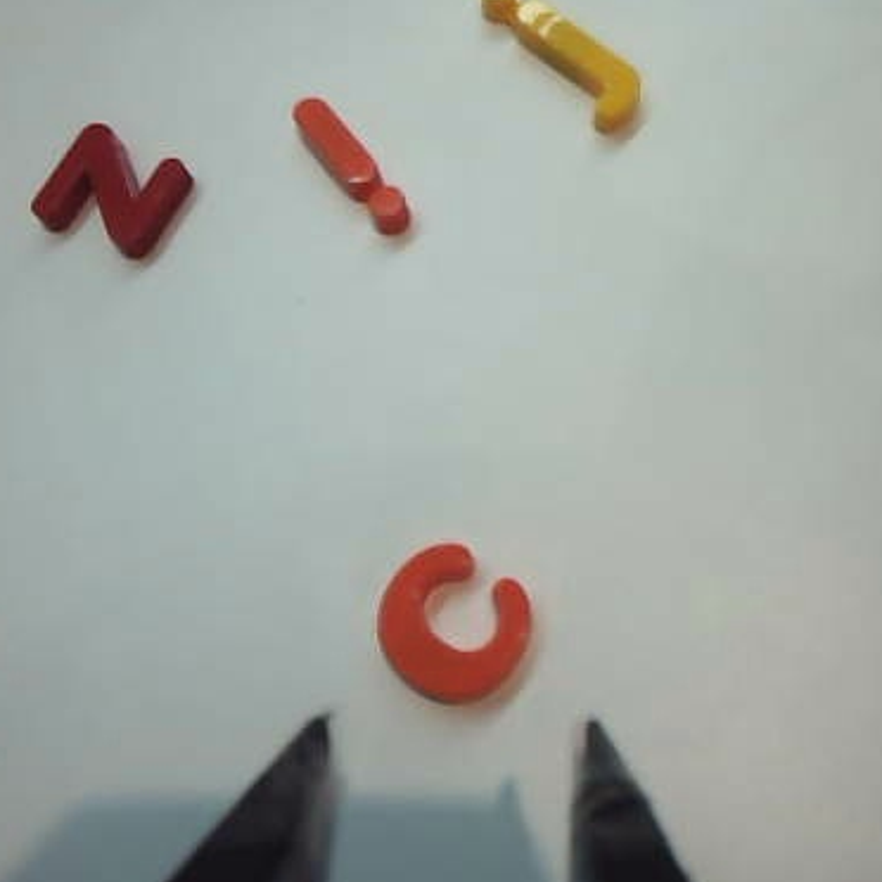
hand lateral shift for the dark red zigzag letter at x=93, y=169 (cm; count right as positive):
-7.9
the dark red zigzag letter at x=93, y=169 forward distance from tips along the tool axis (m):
0.126
